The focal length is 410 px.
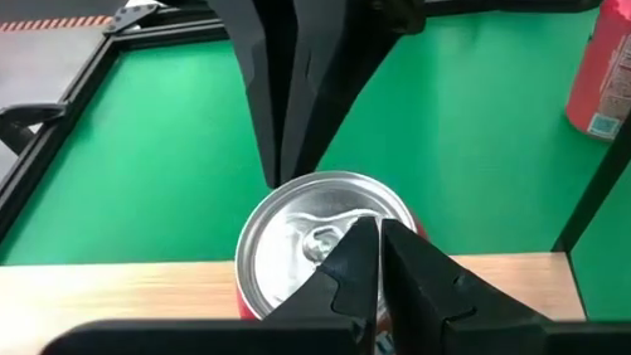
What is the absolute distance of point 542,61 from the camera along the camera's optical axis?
1.226 ft

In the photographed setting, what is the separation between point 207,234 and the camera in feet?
1.096

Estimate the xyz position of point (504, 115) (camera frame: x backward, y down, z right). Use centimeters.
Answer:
(-34.5, -5.5, 16.6)

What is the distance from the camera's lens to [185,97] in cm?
45.2

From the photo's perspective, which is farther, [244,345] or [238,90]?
[238,90]

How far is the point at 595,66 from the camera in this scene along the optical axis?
27.3cm

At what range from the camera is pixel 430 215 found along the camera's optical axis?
302 millimetres

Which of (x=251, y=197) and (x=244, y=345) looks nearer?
(x=244, y=345)

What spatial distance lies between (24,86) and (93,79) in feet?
7.005

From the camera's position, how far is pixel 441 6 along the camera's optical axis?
0.444 meters

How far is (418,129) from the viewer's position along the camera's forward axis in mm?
356

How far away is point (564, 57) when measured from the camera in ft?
1.217

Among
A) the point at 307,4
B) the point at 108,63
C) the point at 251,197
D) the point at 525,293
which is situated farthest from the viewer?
the point at 108,63

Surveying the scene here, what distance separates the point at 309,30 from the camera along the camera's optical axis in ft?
0.414

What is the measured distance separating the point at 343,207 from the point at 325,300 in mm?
65

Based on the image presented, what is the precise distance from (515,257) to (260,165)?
0.224m

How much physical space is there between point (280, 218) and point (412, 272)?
6.3cm

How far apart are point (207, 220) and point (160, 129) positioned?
0.140 m

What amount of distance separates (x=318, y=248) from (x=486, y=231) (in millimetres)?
205

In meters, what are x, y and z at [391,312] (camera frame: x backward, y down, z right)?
(-0.089, 0.029, 0.017)

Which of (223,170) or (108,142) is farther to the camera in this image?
(108,142)

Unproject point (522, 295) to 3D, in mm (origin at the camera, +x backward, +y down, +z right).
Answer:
(-213, 63, 111)

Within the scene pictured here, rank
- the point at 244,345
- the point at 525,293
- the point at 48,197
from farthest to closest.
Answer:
the point at 48,197 → the point at 525,293 → the point at 244,345
